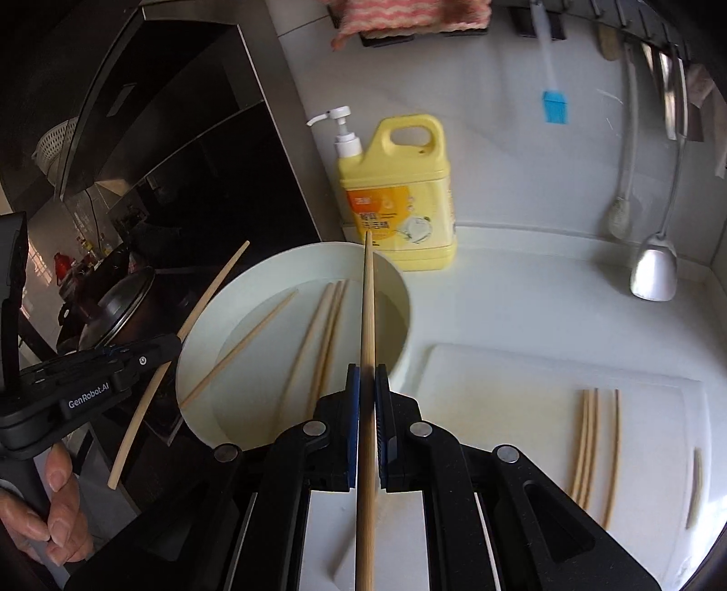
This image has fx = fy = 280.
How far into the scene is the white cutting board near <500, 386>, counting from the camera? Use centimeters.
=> 24.4 centimeters
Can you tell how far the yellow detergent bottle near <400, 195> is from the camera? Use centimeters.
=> 31.5 centimeters
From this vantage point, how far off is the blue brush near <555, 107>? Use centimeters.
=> 18.1 centimeters
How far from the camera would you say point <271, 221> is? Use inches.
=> 16.7 inches
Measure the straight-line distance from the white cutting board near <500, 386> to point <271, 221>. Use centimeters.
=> 40.4 centimeters
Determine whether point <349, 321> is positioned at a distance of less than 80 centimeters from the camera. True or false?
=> true
